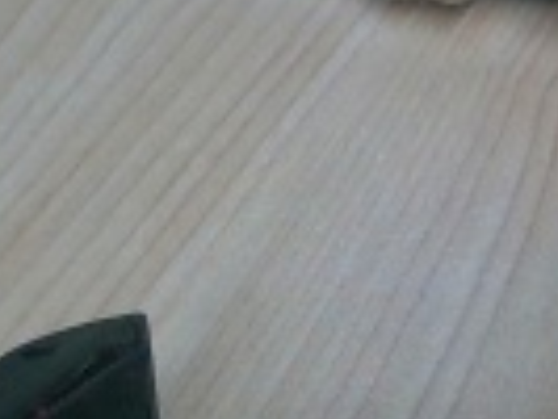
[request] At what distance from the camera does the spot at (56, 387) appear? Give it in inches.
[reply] I'd say 3.1 inches.
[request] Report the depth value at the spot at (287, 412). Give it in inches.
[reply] About 4.6 inches.
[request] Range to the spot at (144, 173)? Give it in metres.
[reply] Its depth is about 0.151 metres.
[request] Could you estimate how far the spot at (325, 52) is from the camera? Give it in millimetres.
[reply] About 158 millimetres.
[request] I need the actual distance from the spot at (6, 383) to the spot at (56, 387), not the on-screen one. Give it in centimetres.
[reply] Roughly 0.4 centimetres.
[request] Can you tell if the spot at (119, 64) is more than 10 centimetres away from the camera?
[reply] Yep
